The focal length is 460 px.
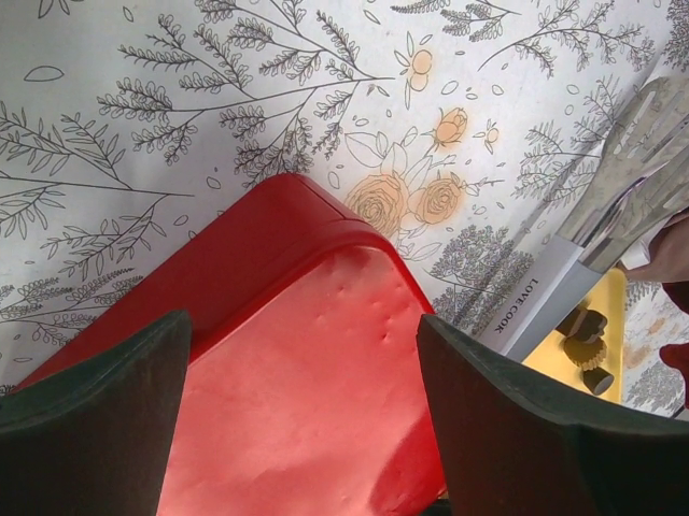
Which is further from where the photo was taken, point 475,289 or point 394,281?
point 475,289

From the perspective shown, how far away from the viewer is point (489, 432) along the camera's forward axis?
0.09 m

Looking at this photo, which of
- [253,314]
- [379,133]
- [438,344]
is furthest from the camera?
[379,133]

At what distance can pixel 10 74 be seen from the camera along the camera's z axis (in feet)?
0.46

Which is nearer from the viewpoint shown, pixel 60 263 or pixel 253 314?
pixel 253 314

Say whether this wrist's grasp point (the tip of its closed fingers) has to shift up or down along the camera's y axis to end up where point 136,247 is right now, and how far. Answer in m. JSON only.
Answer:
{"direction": "up", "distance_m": 0.025}

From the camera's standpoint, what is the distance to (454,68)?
21.9 cm

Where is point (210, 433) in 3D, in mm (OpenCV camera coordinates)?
(-49, 64, 163)

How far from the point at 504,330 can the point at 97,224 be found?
239 millimetres

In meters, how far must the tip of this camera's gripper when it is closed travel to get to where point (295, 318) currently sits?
0.01

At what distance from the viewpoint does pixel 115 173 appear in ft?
0.55

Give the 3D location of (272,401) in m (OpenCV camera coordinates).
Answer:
(-0.027, 0.054, 0.171)

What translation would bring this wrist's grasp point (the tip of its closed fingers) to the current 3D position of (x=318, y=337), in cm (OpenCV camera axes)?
(0.3, 0.8, 1.8)

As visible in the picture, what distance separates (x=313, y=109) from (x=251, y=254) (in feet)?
0.23

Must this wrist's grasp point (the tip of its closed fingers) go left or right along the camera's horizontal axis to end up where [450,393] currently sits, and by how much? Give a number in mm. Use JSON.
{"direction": "right", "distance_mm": 38}

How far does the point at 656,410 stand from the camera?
60.4 cm

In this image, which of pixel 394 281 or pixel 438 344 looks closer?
pixel 438 344

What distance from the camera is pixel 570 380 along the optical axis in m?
0.43

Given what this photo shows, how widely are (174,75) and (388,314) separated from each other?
11.7 cm

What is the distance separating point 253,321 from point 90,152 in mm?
86

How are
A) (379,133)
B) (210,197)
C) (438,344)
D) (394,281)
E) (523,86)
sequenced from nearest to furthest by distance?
1. (438,344)
2. (394,281)
3. (210,197)
4. (379,133)
5. (523,86)

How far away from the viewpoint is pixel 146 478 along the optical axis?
0.10 m

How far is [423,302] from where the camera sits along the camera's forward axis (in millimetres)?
184

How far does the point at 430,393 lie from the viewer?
13.7 centimetres

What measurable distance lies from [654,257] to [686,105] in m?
0.13

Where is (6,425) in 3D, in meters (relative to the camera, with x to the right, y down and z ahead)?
(-0.045, 0.022, 0.058)
